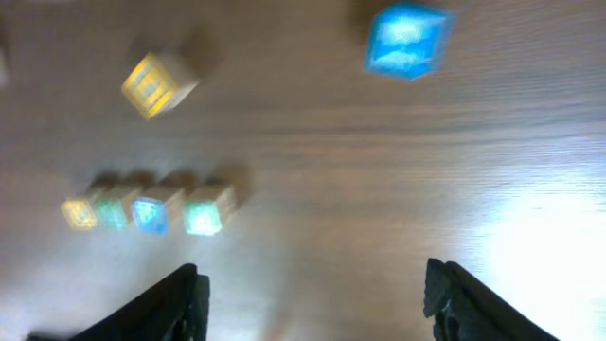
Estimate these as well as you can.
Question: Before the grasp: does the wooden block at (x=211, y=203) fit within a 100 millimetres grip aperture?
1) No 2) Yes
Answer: 2

